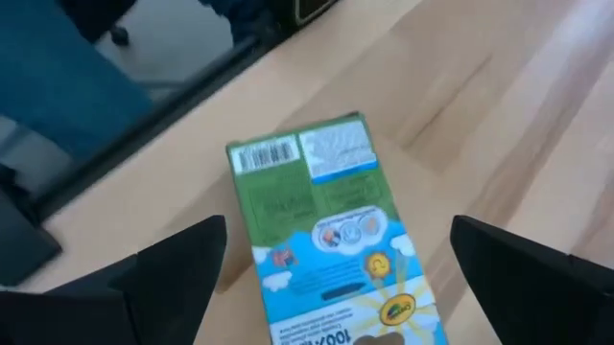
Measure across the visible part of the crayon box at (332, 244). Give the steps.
Real size ≈ 7.0 cm
Endpoints: (254, 264), (404, 227)
Size in the image = √((404 − 254)² + (264 − 227)²) = 154 px
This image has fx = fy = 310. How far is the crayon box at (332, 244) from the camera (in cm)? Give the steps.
Depth = focal length × real size / size in the image = 310 × 7.0 / 154 = 14.1 cm
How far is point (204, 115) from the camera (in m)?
0.19
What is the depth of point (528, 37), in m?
0.24
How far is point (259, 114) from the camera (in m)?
0.20
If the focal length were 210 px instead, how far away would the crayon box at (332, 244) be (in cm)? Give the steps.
Depth = focal length × real size / size in the image = 210 × 7.0 / 154 = 9.5 cm
